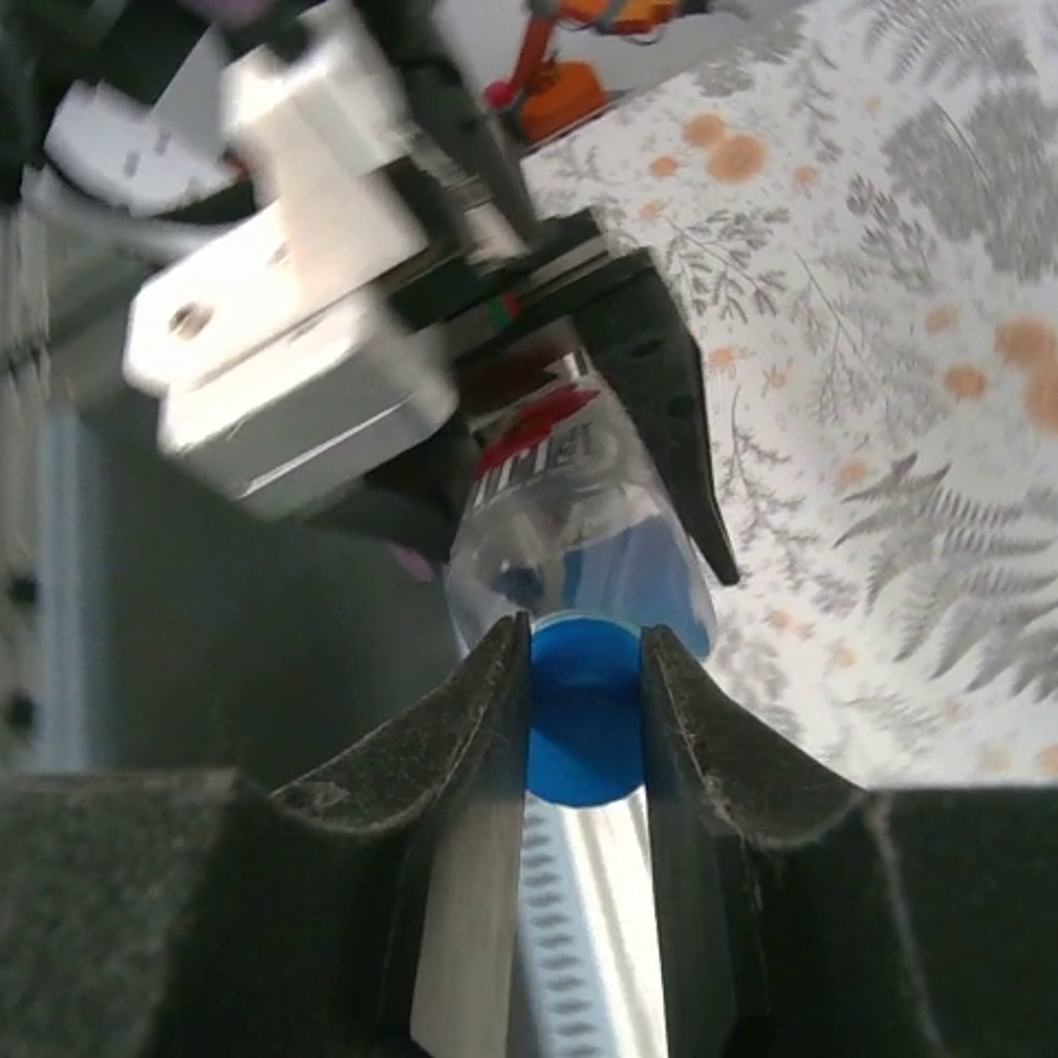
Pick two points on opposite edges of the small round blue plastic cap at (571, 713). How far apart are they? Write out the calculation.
True size ≈ 1.2 cm
Endpoints: (534, 713), (640, 713)
Size in the image = 640 - 534 = 106 px
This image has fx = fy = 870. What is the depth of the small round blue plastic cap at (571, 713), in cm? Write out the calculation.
Distance from the camera = focal length * true size / size in the image = 870 * 1.2 / 106 = 9.8 cm
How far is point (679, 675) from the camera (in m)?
0.11
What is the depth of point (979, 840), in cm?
3.3
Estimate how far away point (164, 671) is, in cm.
65.8
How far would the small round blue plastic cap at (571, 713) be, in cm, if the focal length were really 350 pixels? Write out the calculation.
Distance from the camera = focal length * true size / size in the image = 350 * 1.2 / 106 = 4.0 cm
